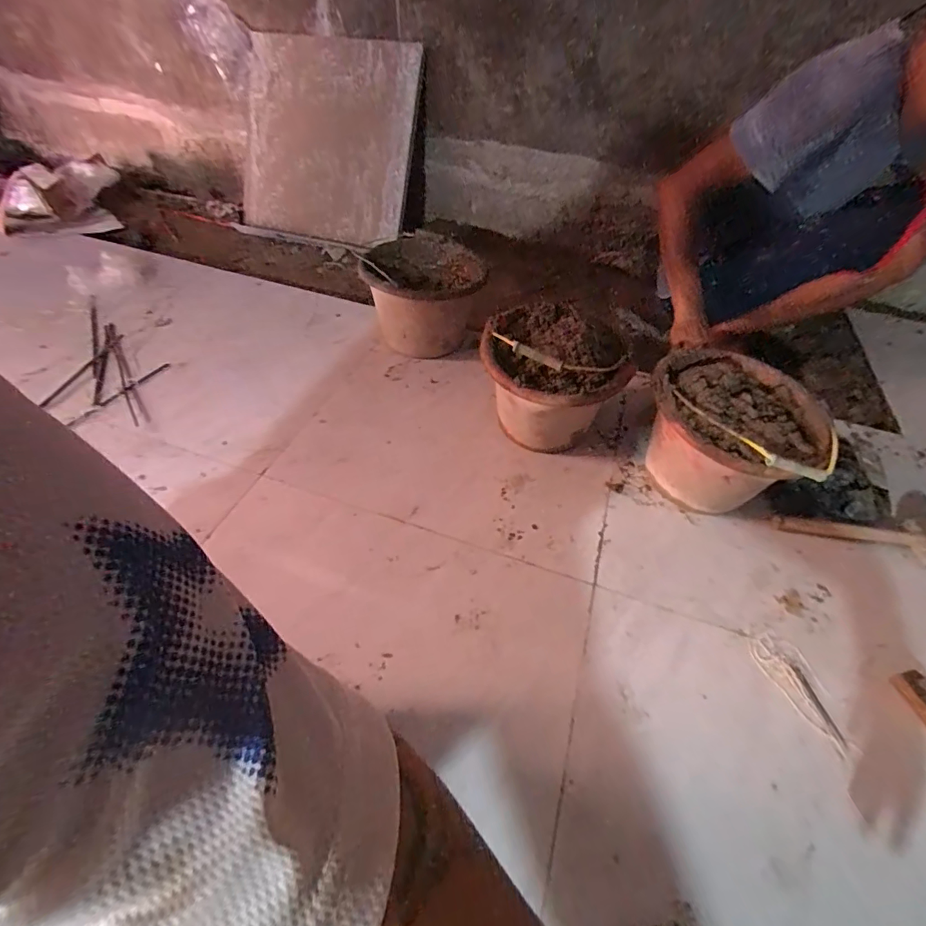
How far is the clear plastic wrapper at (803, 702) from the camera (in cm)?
62.5
